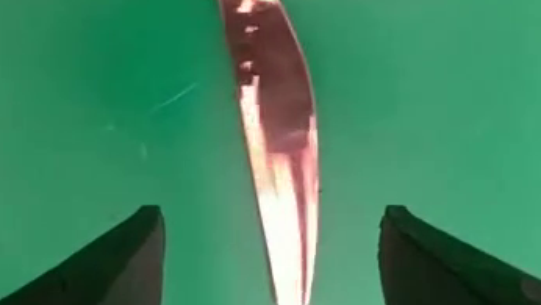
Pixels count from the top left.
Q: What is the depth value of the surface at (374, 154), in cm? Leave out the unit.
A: 14.8
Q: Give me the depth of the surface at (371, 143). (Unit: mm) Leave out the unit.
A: 147
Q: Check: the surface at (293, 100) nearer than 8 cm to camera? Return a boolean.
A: false
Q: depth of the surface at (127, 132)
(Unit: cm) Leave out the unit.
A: 13.2
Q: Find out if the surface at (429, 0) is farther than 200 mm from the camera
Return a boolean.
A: false
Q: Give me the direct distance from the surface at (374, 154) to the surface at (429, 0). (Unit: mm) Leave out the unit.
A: 44
